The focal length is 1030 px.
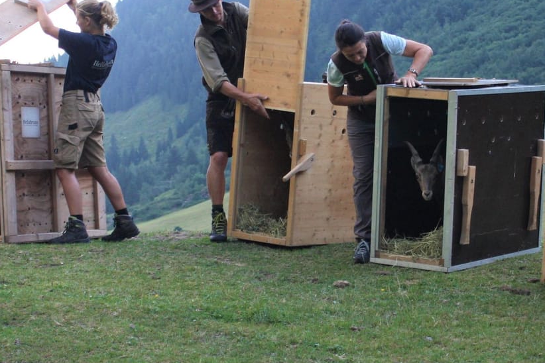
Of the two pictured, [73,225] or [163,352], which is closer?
[163,352]

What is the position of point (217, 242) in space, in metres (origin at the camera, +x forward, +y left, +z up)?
(10.45, 0.55, -0.62)

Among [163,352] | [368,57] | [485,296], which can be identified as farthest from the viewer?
[368,57]

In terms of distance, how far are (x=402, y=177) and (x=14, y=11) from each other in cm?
431

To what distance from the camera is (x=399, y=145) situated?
9.33 metres

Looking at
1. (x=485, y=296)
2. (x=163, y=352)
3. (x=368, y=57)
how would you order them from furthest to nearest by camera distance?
(x=368, y=57)
(x=485, y=296)
(x=163, y=352)

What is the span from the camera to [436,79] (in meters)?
9.28

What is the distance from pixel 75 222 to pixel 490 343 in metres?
5.10

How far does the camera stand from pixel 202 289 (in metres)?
7.92

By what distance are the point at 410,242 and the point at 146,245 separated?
267 centimetres

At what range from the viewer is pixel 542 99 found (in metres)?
9.59

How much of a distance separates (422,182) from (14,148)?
4063mm

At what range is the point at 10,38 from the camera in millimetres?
10369

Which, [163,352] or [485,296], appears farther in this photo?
[485,296]

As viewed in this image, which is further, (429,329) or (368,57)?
(368,57)

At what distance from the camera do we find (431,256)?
8.96 m

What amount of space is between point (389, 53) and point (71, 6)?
11.0 ft

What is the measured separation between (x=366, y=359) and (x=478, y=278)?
256cm

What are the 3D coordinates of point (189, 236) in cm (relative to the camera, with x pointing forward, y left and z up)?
(1142, 90, -61)

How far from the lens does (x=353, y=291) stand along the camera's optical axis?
7974 mm

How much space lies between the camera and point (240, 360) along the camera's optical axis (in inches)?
239

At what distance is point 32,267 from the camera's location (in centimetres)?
877

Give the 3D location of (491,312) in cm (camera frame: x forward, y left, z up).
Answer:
(725, -154, -92)
